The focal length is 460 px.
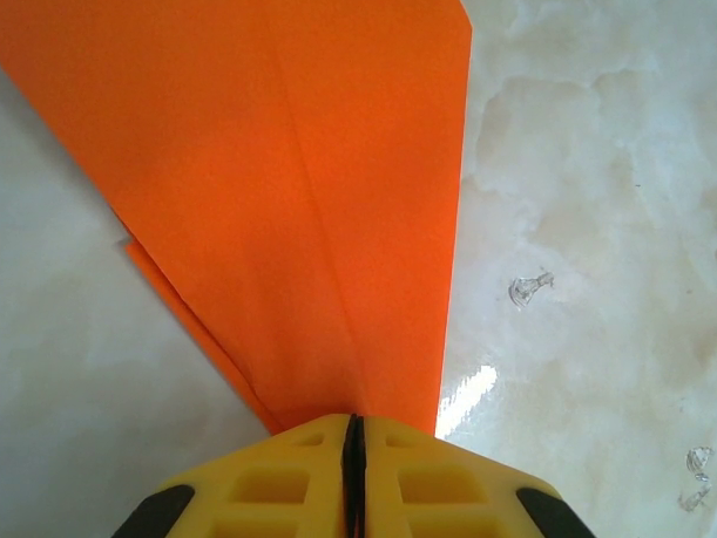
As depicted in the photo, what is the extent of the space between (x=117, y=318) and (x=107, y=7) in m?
0.060

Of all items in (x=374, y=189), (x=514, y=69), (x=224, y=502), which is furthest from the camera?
(x=514, y=69)

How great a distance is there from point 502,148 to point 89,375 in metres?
0.105

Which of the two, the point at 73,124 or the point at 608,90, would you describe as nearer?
the point at 73,124

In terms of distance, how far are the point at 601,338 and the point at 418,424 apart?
0.188 feet

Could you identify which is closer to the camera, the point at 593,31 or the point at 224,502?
the point at 224,502

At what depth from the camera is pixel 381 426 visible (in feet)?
0.277

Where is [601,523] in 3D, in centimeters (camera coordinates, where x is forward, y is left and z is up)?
(11.4, -6.0, -6.3)

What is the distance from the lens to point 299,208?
0.096 m

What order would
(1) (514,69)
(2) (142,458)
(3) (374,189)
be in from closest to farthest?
1. (2) (142,458)
2. (3) (374,189)
3. (1) (514,69)

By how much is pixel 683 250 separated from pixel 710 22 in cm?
8.0

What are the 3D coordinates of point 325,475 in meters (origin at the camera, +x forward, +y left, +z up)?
(0.067, 0.005, -0.030)

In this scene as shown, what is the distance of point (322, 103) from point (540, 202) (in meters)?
0.061

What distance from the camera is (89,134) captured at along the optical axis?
84 millimetres

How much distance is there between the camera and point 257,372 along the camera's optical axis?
0.089m

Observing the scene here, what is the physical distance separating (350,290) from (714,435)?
11.6 cm

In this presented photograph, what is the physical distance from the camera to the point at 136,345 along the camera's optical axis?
8.3 centimetres

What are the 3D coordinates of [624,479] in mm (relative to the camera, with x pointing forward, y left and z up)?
(118, -68, -54)

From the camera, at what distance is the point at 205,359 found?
3.44 inches

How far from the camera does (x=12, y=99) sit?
81 mm

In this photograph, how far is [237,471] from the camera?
0.068m

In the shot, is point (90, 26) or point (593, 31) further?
point (593, 31)

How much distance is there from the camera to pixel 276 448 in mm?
75
